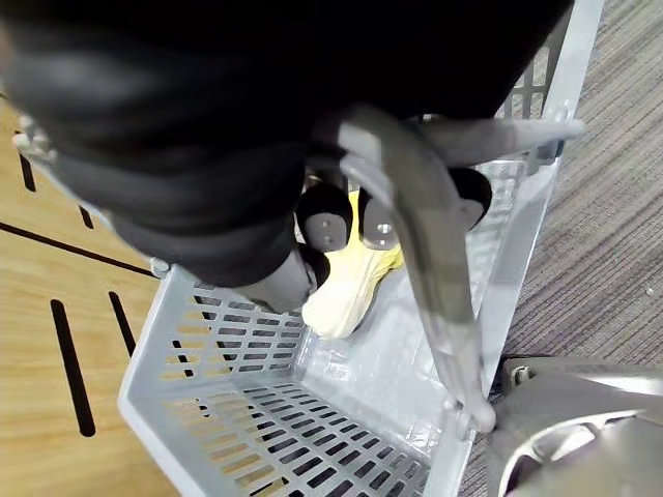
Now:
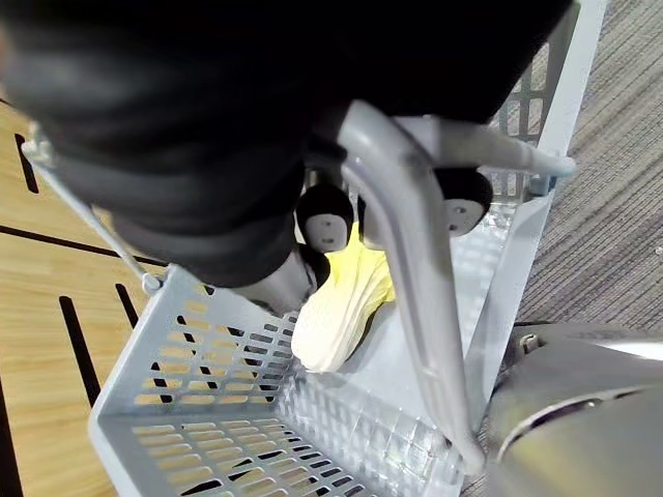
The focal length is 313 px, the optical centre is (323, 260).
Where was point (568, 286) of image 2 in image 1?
[565, 321]
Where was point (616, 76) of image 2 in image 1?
[607, 130]
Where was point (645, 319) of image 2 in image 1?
[640, 357]
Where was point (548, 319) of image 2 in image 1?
[548, 352]
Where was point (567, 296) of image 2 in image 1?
[565, 331]
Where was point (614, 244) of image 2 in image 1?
[609, 283]
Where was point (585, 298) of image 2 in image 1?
[583, 334]
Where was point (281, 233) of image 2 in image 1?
on the gripper
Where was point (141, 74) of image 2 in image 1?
on the gripper
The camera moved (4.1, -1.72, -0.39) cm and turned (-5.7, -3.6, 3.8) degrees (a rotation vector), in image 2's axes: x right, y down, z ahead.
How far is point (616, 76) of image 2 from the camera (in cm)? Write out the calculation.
Match in image 1: (607, 130)
Lens distortion: too large to triangulate
Depth ~ 45.0 cm
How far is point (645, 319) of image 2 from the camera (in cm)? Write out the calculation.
Match in image 1: (640, 357)
Lens distortion: small
Corrected for the turn = (640, 357) rotated by (5.7, 3.6, -3.8) degrees = (680, 307)
Disparity in x = 680 - 645 = 35 px
Pixels from centre = 680 - 323 = 357 px
Depth = (focal length * move right - pixels from centre * move ahead) / disparity = (313 * 4.1 - 357 * (-0.39)) / 35 = (1283.3 - (-139.23)) / 35 = 1422.53 / 35 = 40.6 cm
